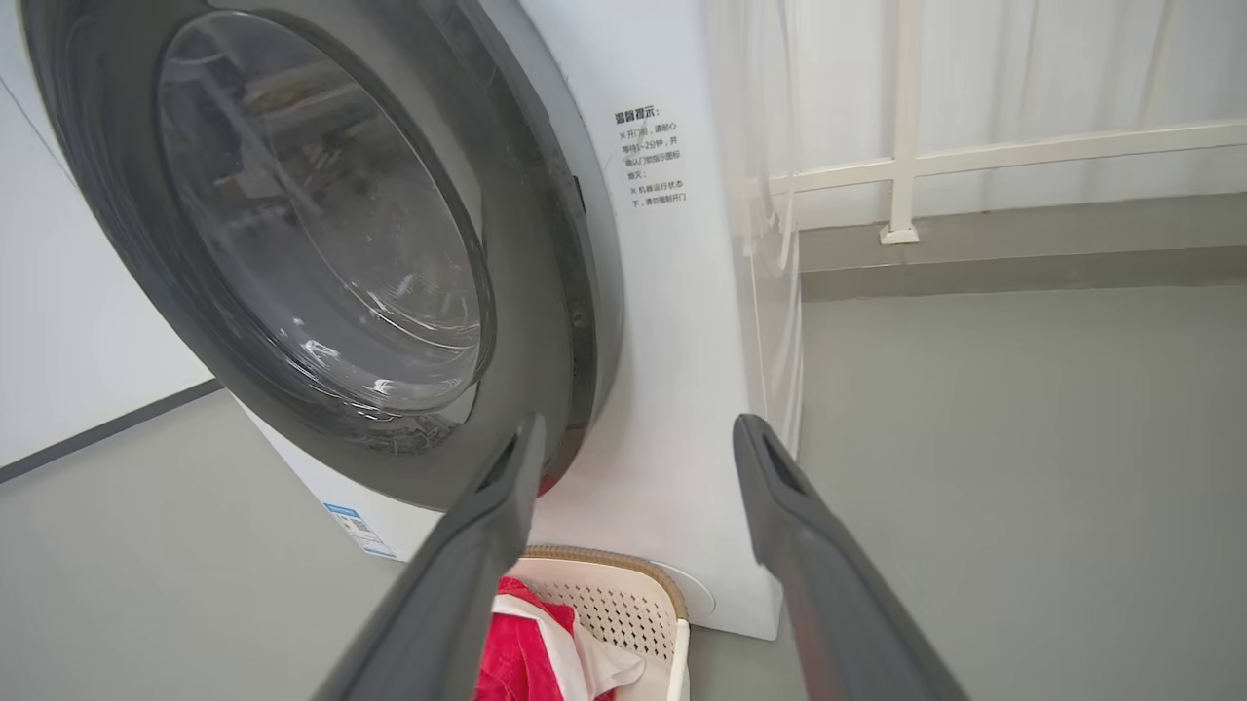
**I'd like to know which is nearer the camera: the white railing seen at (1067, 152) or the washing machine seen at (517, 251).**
washing machine

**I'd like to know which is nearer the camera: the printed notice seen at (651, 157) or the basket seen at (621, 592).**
printed notice

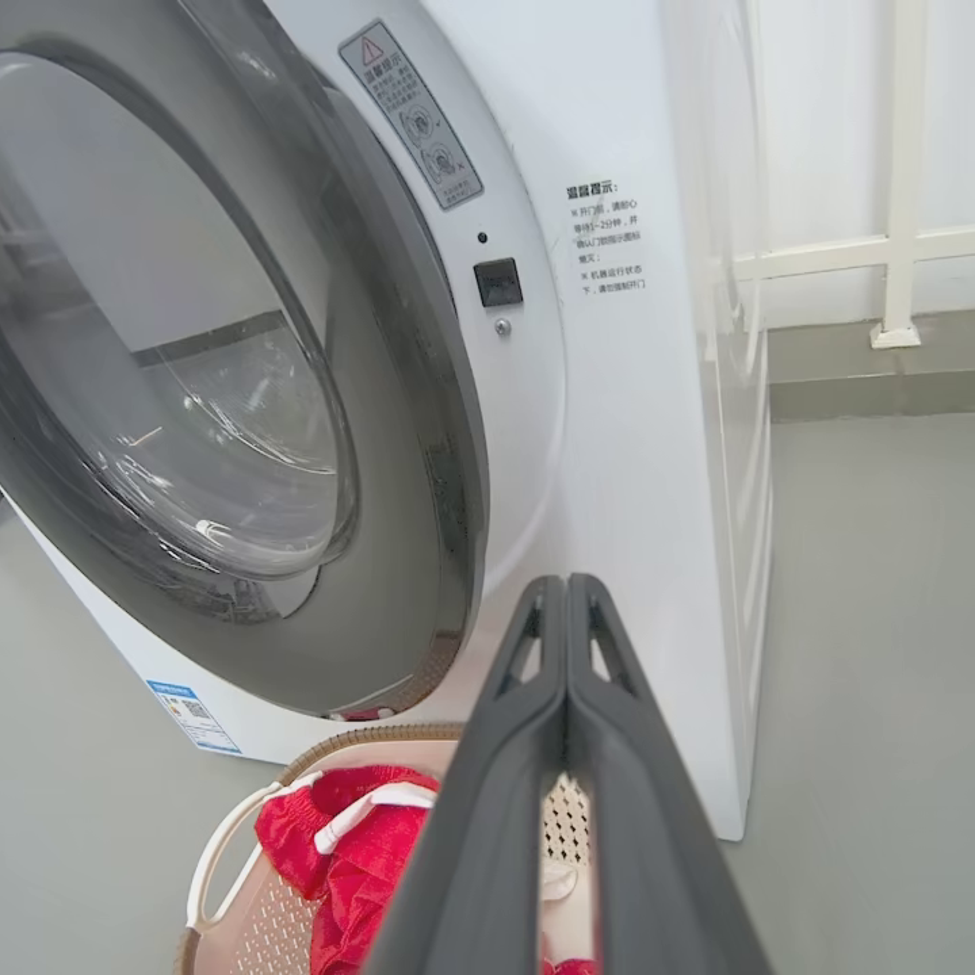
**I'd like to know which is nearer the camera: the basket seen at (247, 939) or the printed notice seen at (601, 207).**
printed notice

